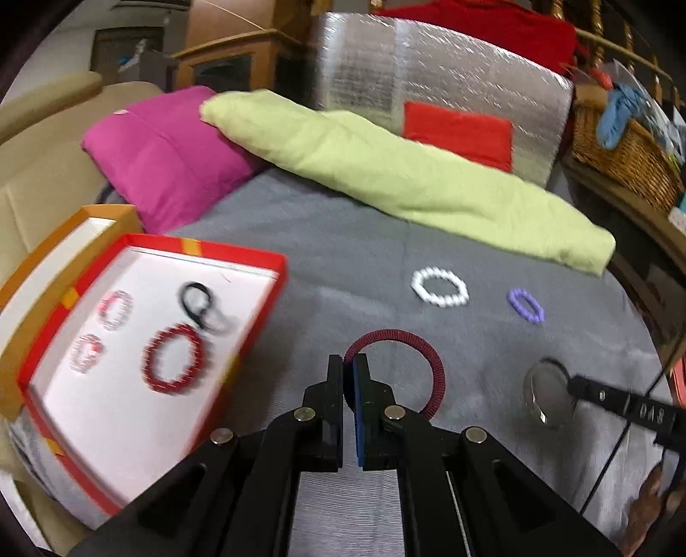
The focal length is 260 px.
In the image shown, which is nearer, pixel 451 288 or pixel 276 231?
pixel 451 288

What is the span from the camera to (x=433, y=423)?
16.4 centimetres

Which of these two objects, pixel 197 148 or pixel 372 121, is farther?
pixel 372 121

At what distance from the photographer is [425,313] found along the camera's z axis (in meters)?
0.257

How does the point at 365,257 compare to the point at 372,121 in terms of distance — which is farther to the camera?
the point at 372,121

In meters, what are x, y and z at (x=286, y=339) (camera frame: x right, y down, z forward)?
(-0.048, 0.050, 0.213)

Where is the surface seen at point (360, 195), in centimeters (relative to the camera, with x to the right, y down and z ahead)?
(2.9, -13.6, 41.5)

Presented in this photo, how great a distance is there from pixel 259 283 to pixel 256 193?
240 millimetres

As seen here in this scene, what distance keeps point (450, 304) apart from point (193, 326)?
25.8 cm

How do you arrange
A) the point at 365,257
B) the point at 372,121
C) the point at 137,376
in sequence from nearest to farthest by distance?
1. the point at 137,376
2. the point at 365,257
3. the point at 372,121

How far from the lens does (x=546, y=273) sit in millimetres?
356

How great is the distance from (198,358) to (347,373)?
0.131 meters

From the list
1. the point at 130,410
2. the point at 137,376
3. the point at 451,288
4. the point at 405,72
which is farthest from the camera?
the point at 405,72

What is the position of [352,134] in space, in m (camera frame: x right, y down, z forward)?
(0.015, -0.241, 0.394)

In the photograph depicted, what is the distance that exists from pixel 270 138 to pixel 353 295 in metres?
0.298

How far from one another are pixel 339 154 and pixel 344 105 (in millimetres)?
659

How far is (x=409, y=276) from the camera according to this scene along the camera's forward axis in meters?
0.300

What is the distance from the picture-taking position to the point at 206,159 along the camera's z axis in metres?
0.377

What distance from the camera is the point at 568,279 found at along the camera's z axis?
358mm

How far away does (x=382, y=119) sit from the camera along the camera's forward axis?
85.2 cm

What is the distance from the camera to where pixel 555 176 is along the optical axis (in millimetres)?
774

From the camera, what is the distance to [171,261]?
0.273m

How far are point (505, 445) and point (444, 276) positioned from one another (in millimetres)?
205
